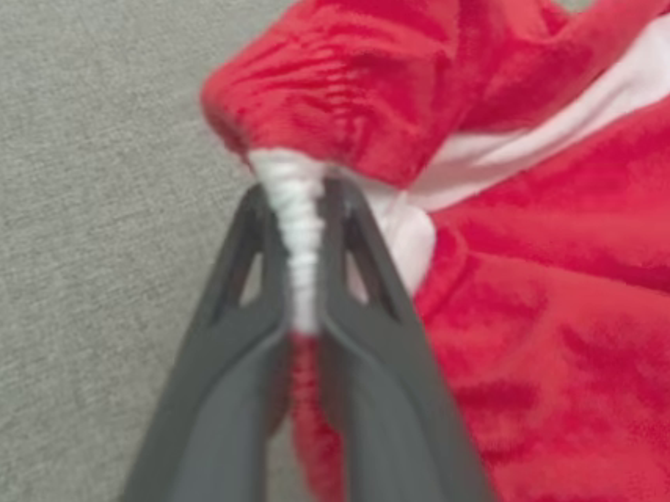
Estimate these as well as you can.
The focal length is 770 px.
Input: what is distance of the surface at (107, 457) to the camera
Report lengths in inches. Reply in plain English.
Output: In this image, the depth of the surface at (107, 457) is roughly 6.5 in.
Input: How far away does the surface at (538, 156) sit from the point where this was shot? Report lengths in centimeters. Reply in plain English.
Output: In this image, the depth of the surface at (538, 156) is roughly 13.3 cm.
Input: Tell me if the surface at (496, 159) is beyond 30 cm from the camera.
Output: No
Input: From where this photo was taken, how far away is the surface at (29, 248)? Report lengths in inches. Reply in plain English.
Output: The surface at (29, 248) lies at roughly 7.8 in from the camera.
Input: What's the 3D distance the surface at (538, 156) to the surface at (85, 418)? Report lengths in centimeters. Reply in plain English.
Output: As the crow flies, the surface at (538, 156) to the surface at (85, 418) is 11.0 cm.
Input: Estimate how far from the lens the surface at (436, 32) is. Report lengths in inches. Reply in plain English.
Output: Along the camera's viewing axis, the surface at (436, 32) is 4.4 in out.
